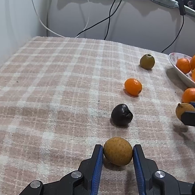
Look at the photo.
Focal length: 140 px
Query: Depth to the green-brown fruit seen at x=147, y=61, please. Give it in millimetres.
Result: Approximately 267 mm
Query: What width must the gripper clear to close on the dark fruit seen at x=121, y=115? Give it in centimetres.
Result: Approximately 2.5 cm
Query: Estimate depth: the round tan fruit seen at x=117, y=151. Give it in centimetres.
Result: Approximately 11.1 cm
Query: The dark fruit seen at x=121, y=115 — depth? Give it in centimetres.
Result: Approximately 15.5 cm
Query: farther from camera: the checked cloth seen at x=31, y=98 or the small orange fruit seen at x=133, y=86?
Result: The small orange fruit
